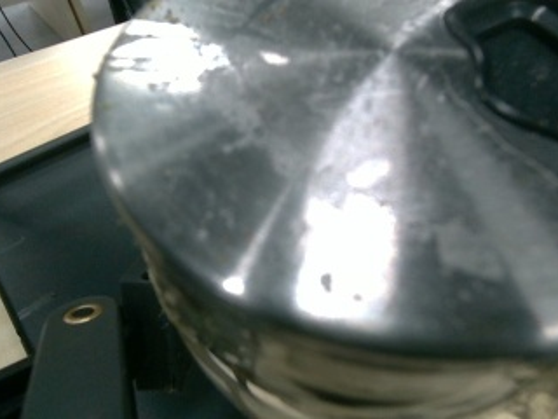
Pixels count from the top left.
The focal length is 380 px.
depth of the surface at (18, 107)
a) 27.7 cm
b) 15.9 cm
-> a
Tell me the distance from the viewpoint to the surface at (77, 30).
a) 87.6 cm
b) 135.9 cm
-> b
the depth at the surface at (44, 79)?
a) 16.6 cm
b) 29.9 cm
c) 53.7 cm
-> b
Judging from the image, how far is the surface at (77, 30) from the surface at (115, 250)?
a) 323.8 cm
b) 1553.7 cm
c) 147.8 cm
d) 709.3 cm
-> c
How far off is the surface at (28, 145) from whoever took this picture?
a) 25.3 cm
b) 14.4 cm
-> a
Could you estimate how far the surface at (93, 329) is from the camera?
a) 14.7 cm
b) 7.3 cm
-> b
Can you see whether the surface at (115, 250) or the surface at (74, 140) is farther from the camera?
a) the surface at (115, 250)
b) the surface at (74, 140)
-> b
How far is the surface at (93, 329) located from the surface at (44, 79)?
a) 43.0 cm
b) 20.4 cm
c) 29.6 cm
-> c
